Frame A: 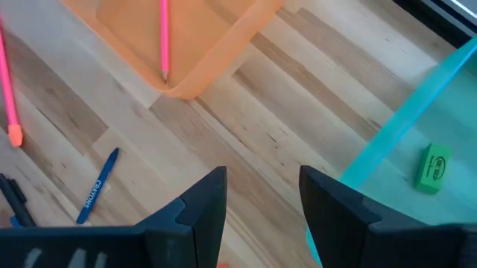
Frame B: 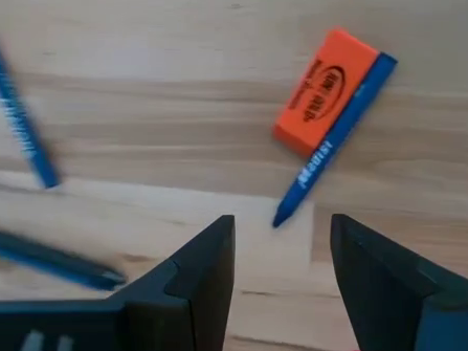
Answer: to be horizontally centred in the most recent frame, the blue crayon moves left.
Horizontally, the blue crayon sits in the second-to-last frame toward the left.
